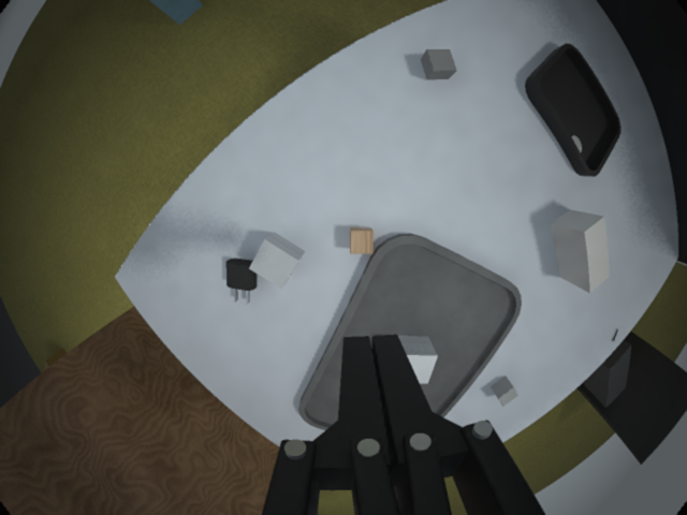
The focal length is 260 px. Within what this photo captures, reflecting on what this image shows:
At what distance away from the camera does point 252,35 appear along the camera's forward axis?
2.603ft

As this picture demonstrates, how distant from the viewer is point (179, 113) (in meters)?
0.89

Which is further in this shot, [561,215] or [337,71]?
[561,215]

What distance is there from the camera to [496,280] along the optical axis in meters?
0.23

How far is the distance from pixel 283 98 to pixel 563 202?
306mm

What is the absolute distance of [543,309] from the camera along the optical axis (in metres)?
0.25

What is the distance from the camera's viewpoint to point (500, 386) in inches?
10.36

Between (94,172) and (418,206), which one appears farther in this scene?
(94,172)

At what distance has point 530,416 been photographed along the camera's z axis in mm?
299

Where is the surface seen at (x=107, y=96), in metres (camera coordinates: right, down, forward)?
(-1.314, -0.901, 0.829)

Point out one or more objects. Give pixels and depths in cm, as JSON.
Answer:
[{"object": "cube", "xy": [438, 64], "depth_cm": 16.7}, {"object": "block", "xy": [420, 355], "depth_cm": 21.8}, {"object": "tray", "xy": [423, 306], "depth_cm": 24.3}, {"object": "charger", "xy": [240, 277], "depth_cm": 22.3}]

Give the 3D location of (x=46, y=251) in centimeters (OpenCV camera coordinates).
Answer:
(-231.4, -4.6, 108.1)

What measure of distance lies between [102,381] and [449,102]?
693mm

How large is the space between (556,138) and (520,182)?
3.04 inches

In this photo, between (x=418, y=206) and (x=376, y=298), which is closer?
(x=418, y=206)

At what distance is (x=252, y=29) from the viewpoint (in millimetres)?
783

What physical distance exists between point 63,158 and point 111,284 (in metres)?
0.95

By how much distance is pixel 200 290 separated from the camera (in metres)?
0.25
